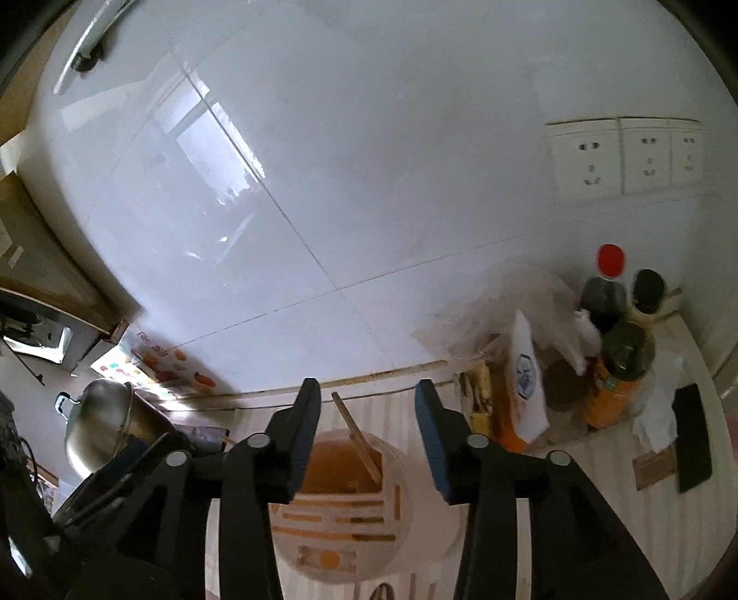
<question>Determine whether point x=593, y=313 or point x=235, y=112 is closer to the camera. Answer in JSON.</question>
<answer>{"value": "point x=235, y=112"}</answer>
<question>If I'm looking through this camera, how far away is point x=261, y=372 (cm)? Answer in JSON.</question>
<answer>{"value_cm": 50.0}</answer>
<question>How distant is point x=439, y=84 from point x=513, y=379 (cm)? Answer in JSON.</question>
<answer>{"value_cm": 27.9}</answer>
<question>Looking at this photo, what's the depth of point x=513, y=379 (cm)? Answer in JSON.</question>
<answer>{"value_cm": 25.8}</answer>
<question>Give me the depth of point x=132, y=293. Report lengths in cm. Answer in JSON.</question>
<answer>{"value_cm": 37.0}</answer>
